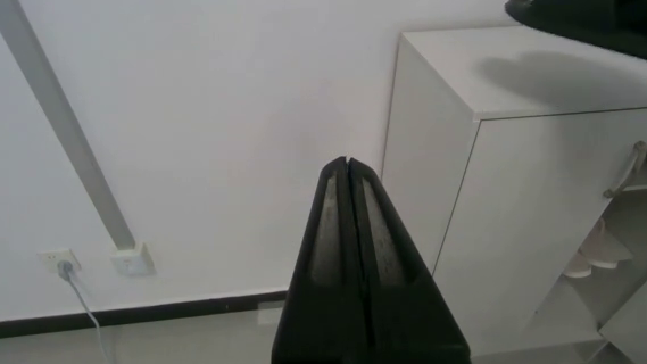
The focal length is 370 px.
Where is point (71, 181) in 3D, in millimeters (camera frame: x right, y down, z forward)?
(-543, -1, 786)

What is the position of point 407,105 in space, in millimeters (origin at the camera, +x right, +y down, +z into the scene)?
(153, -140, 682)

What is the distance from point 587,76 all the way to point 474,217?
0.802 feet

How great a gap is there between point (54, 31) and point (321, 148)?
0.53 m

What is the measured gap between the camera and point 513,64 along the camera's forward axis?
55.8cm

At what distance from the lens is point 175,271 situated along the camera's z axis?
1.02 metres

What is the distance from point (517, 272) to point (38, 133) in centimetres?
95.4

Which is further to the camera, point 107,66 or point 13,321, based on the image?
point 13,321

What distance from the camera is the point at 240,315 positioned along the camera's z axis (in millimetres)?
1158

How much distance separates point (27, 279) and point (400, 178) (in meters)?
0.99

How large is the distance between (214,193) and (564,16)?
723 mm

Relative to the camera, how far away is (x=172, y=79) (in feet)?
2.24

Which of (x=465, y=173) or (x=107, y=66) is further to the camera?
(x=107, y=66)

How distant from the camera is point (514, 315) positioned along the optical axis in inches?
32.17

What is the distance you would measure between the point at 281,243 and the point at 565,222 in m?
0.66

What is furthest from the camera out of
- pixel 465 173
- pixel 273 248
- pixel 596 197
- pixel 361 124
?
pixel 273 248

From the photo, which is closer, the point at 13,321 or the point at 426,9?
the point at 426,9

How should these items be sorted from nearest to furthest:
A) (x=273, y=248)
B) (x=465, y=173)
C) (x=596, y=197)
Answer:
(x=465, y=173) → (x=596, y=197) → (x=273, y=248)

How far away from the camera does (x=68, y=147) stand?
0.71m

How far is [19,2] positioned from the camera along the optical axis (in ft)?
1.93

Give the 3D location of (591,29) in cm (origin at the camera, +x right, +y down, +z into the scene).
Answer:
(26.1, -14.9, 36.6)

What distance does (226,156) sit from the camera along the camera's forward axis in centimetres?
80.6

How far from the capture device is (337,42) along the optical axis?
69.4cm
